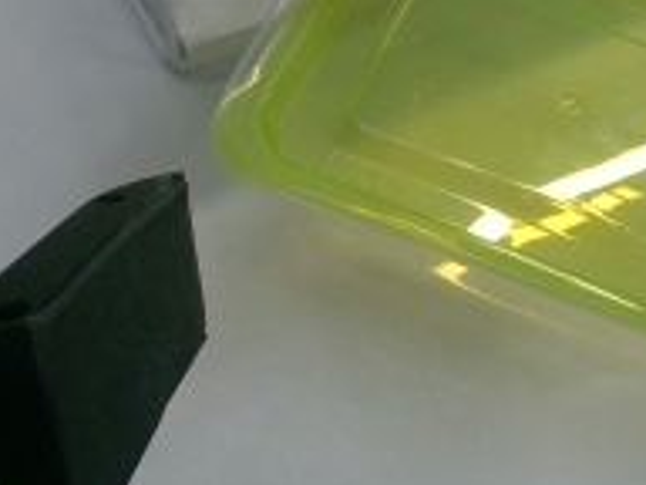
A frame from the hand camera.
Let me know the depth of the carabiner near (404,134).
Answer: can't see any carabiner
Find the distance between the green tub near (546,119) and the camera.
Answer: about 0.182 metres
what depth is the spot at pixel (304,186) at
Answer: about 0.167 metres
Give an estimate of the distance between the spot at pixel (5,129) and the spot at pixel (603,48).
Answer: about 0.174 metres
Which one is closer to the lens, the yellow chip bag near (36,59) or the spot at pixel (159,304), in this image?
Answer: can't see any yellow chip bag
